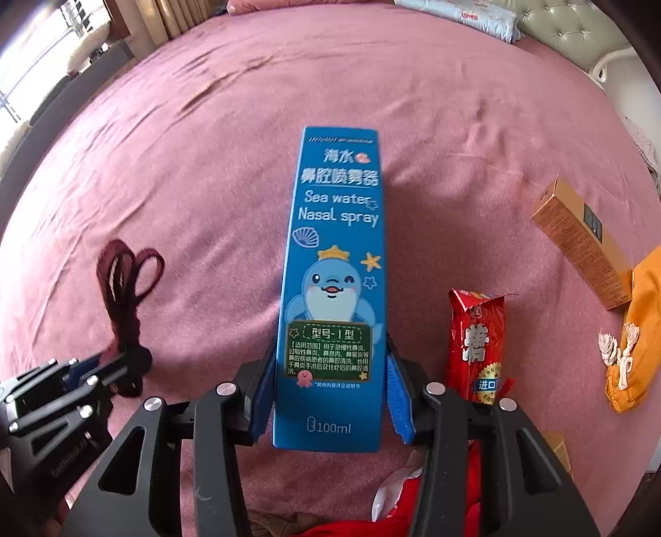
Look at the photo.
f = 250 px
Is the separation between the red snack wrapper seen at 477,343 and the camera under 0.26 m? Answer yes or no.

Yes.

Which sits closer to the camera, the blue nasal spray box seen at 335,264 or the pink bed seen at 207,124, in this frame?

The blue nasal spray box.

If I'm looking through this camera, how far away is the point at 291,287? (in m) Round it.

0.11 m.

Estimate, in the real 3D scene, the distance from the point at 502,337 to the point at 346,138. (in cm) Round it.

15 cm.

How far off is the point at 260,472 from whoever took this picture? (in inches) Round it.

5 in.

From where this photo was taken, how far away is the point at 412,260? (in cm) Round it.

16 cm.

